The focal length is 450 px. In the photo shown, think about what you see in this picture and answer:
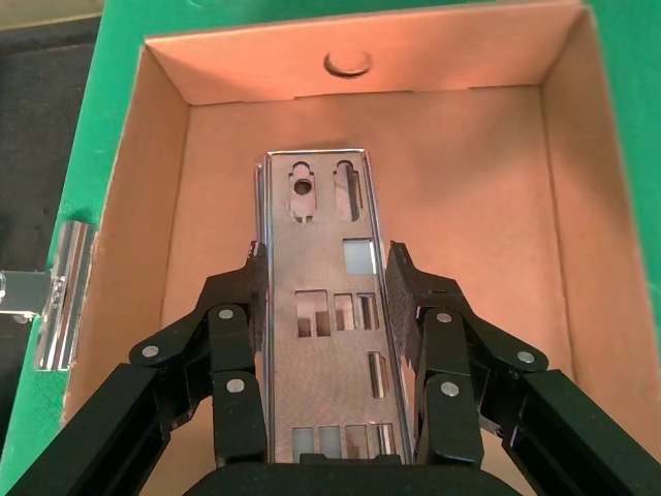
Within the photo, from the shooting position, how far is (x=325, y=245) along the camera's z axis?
0.575ft

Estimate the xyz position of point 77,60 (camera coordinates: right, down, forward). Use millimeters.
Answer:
(-218, -162, 376)

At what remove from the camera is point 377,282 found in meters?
0.17

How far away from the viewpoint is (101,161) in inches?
9.58

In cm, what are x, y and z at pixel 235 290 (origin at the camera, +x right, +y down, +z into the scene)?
(-2.8, 1.3, 13.3)

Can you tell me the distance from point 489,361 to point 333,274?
0.230 ft

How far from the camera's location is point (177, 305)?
0.24 metres

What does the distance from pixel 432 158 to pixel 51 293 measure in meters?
0.21

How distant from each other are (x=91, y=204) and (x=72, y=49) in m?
0.23

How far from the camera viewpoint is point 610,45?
0.749ft

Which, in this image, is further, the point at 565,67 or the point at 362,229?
the point at 565,67

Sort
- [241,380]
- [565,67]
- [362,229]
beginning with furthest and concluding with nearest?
[565,67], [362,229], [241,380]

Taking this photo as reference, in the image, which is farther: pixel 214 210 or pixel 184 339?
pixel 214 210

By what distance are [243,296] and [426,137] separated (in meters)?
0.16

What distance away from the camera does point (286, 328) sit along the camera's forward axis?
0.518 ft

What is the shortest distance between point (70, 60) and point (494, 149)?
14.03 inches

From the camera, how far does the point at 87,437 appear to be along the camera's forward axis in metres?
0.08

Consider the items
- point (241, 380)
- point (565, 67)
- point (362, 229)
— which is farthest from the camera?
point (565, 67)

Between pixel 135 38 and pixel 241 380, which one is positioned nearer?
pixel 241 380

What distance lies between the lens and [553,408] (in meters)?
0.10

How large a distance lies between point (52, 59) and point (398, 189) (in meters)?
0.34

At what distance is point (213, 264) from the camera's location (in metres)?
0.24

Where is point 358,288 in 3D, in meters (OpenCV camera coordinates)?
(0.010, 0.015, 0.167)
